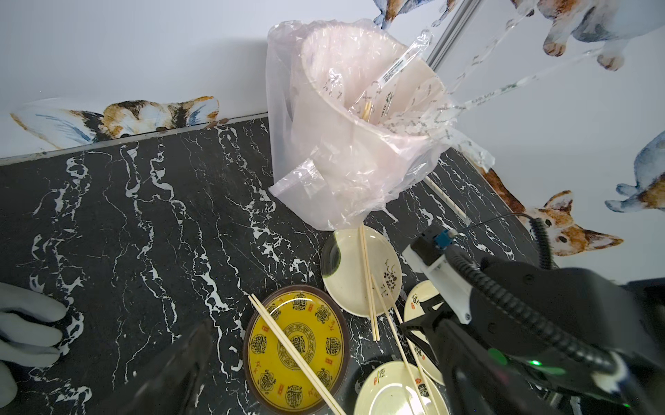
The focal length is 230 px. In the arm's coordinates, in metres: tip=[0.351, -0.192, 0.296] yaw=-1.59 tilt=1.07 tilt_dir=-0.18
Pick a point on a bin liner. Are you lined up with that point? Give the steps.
Bin liner: at (324, 172)
Where the gripper would land if lowered straight down: (269, 354)
Gap right in the image ≈ 0.026 m
Gap up in the image ≈ 0.161 m
Image right, in the arm's axes = (cos(yaw), sin(yaw)) = (cos(-1.59), sin(-1.59)) = (-0.019, -1.000)
Image up, in the arm's axes = (-sin(yaw), cos(yaw)) = (1.000, -0.019)
Move = gap right × image right + gap up × image up = 0.026 × (-0.019, -1.000) + 0.161 × (1.000, -0.019) = (0.161, -0.029) m
New position = tip + move = (0.351, -0.192) + (0.161, -0.029) = (0.512, -0.221) m
Length of the move = √(0.161² + (-0.029)²) = 0.164 m
Lined up (within 0.02 m)? 0.164 ≥ 0.02, so no
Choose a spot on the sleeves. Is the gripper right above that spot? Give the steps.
Sleeves: at (396, 68)
Where the gripper would land if lowered straight down: (269, 354)
Gap right in the image ≈ 0.113 m
Gap up in the image ≈ 0.310 m
Image right, in the arm's axes = (cos(yaw), sin(yaw)) = (cos(-1.59), sin(-1.59)) = (-0.019, -1.000)
Image up, in the arm's axes = (-sin(yaw), cos(yaw)) = (1.000, -0.019)
Move = gap right × image right + gap up × image up = 0.113 × (-0.019, -1.000) + 0.310 × (1.000, -0.019) = (0.308, -0.119) m
New position = tip + move = (0.351, -0.192) + (0.308, -0.119) = (0.659, -0.311) m
Length of the move = √(0.308² + (-0.119)²) = 0.330 m
Lined up (within 0.02 m)? 0.330 ≥ 0.02, so no
